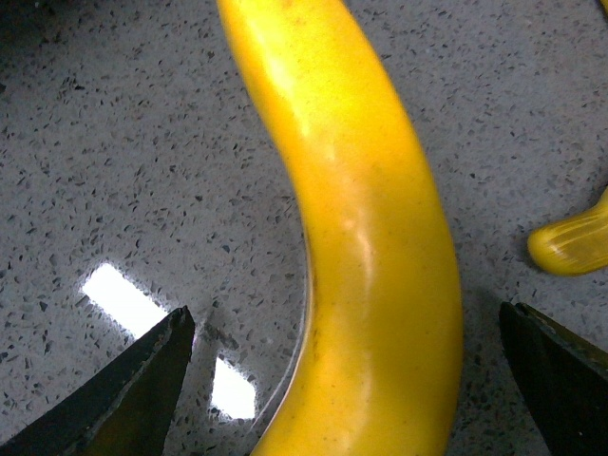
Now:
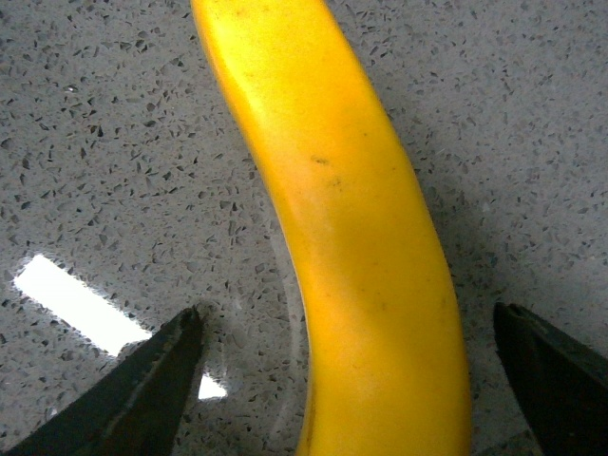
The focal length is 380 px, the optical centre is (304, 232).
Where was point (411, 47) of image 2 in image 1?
out of view
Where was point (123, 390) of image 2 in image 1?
on the gripper
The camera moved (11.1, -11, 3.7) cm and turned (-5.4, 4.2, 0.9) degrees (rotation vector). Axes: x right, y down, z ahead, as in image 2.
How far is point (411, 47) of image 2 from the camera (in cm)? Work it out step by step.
Same point in image 1: out of view, so can't triangulate
Estimated depth: about 12.2 cm
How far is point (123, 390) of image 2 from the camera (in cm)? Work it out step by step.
Same point in image 1: it moves with the camera, so can't triangulate
Estimated depth: about 6.9 cm
